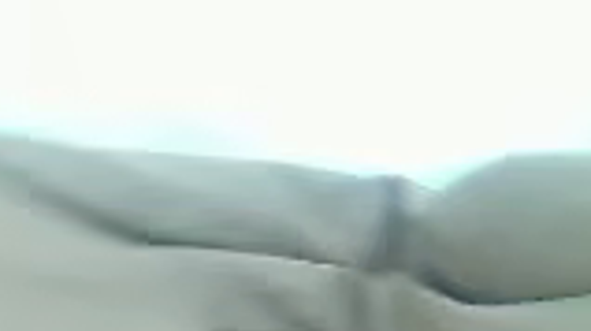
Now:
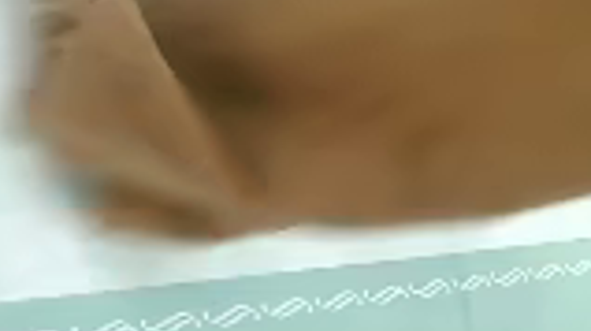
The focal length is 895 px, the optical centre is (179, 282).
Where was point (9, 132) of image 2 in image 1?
out of view
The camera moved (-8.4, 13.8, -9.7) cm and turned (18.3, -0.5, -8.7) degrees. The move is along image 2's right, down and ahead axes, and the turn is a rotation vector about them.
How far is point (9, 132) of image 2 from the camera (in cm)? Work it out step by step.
Same point in image 1: out of view, so can't triangulate
Depth by eye ≈ 39.2 cm
